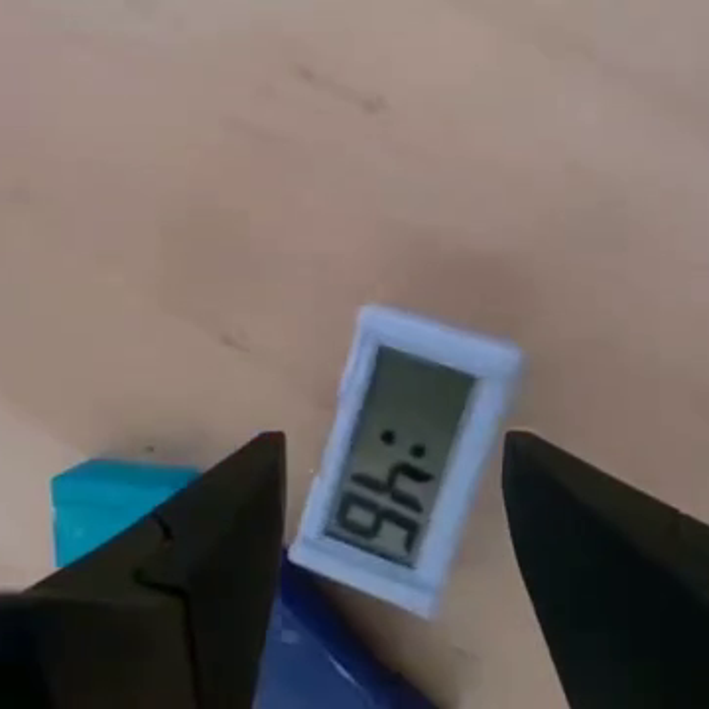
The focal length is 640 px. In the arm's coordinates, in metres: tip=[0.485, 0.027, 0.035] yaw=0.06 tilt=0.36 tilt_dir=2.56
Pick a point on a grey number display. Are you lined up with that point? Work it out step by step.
Grey number display: at (408, 469)
Where the gripper would land: (431, 414)
Offset right in the picture ≈ -0.005 m
Offset up in the picture ≈ -0.013 m
Picture right, in the arm's axes = (cos(yaw), sin(yaw)) = (cos(0.06), sin(0.06)) = (0.998, 0.060)
Picture up, in the arm's axes = (-sin(yaw), cos(yaw)) = (-0.060, 0.998)
Move = offset right × picture right + offset up × picture up = -0.005 × (0.998, 0.060) + (-0.013) × (-0.060, 0.998) = (-0.004, -0.013) m
Target = tip + move = (0.485, 0.027) + (-0.004, -0.013) = (0.481, 0.014) m
Distance to move = √((-0.004)² + (-0.013)²) = 0.014 m
Lined up (within 0.02 m)? 0.014 < 0.02, so yes
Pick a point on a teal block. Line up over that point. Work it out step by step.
Teal block: at (117, 507)
Where the gripper would land: (431, 414)
Offset right in the picture ≈ -0.076 m
Offset up in the picture ≈ -0.028 m
Picture right, in the arm's axes = (cos(yaw), sin(yaw)) = (cos(0.06), sin(0.06)) = (0.998, 0.060)
Picture up, in the arm's axes = (-sin(yaw), cos(yaw)) = (-0.060, 0.998)
Move = offset right × picture right + offset up × picture up = -0.076 × (0.998, 0.060) + (-0.028) × (-0.060, 0.998) = (-0.074, -0.033) m
Target = tip + move = (0.485, 0.027) + (-0.074, -0.033) = (0.411, -0.006) m
Distance to move = √((-0.074)² + (-0.033)²) = 0.081 m
Lined up already (within 0.02 m)? 0.081 ≥ 0.02, so no
